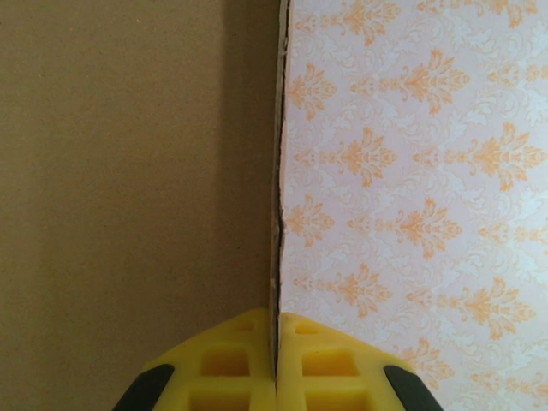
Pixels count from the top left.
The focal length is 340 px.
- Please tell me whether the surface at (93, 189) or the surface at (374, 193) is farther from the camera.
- Depth comparison of the surface at (93, 189) and the surface at (374, 193): the farther is the surface at (374, 193).
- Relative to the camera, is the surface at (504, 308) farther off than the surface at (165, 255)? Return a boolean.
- true
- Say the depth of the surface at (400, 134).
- Judging by eye, the surface at (400, 134) is 334 mm from the camera.
